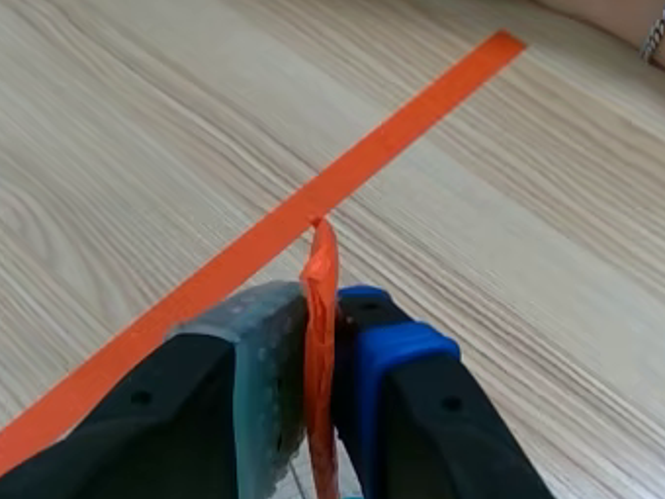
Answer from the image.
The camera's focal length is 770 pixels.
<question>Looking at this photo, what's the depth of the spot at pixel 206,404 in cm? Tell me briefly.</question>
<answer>Roughly 9.2 cm from the viewpoint.</answer>
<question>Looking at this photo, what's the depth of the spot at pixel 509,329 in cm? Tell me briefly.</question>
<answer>Roughly 32.3 cm from the viewpoint.</answer>
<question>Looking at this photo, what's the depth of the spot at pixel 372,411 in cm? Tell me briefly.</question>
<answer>Roughly 10.4 cm from the viewpoint.</answer>
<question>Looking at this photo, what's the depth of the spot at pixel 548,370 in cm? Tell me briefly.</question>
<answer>Roughly 31.1 cm from the viewpoint.</answer>
